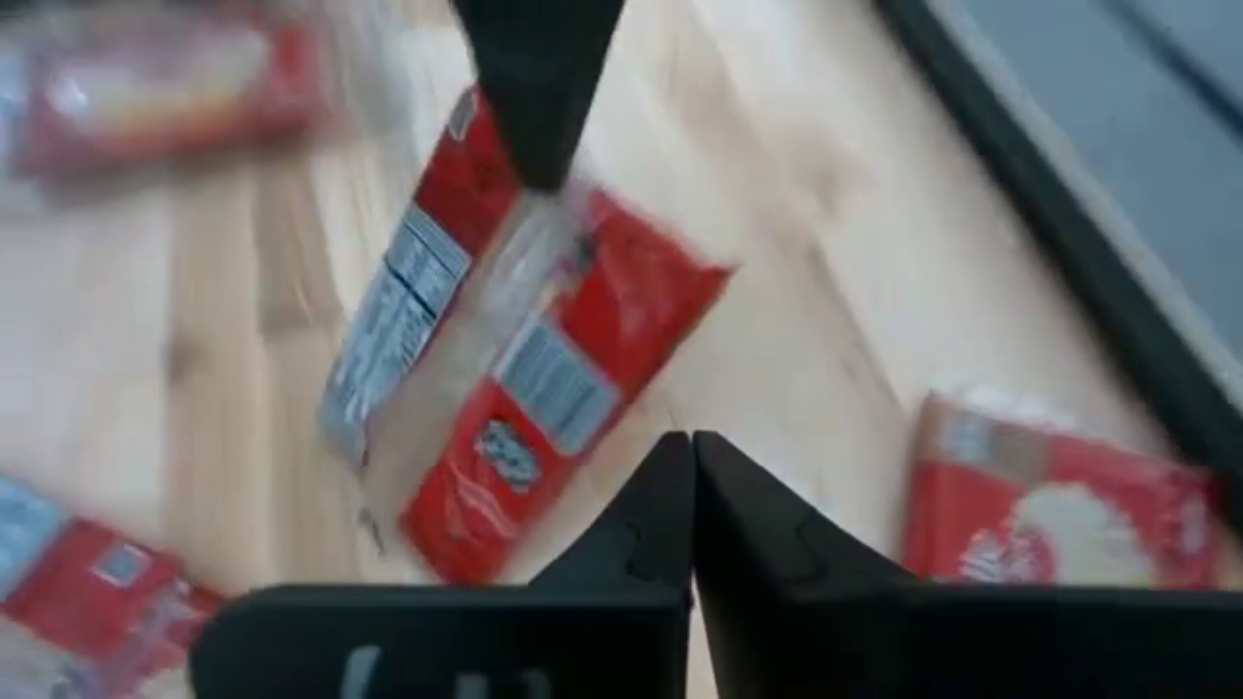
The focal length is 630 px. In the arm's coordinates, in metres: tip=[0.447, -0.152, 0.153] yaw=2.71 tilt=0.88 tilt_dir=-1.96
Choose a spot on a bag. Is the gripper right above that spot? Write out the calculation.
Bag: pixel (509, 369)
Spot straight below the gripper: (668, 596)
Gap right in the image ≈ -0.048 m
Gap up in the image ≈ 0.052 m
Image right, in the arm's axes = (cos(yaw), sin(yaw)) = (cos(2.71), sin(2.71)) = (-0.908, 0.418)
Image up, in the arm's axes = (-sin(yaw), cos(yaw)) = (-0.418, -0.908)
Move = gap right × image right + gap up × image up = -0.048 × (-0.908, 0.418) + 0.052 × (-0.418, -0.908) = (0.022, -0.067) m
Target = tip + move = (0.447, -0.152) + (0.022, -0.067) = (0.469, -0.219) m
Distance to move = √(0.022² + (-0.067)²) = 0.071 m
Lined up (within 0.02 m)? 0.071 ≥ 0.02, so no
